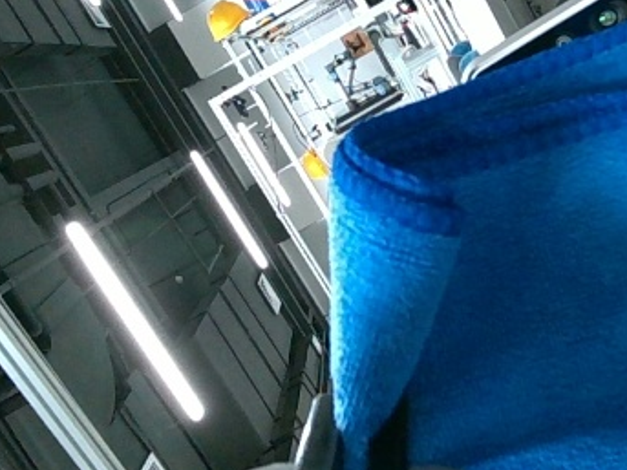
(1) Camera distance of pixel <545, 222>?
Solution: approximately 15.0 centimeters
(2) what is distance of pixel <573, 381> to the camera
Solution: approximately 14.7 centimeters
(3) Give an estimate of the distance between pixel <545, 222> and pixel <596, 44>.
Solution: approximately 4.3 centimeters
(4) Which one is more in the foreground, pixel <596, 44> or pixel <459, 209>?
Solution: pixel <459, 209>
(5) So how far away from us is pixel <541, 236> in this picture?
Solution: approximately 15.0 centimeters
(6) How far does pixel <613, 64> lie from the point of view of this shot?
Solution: approximately 15.3 centimeters
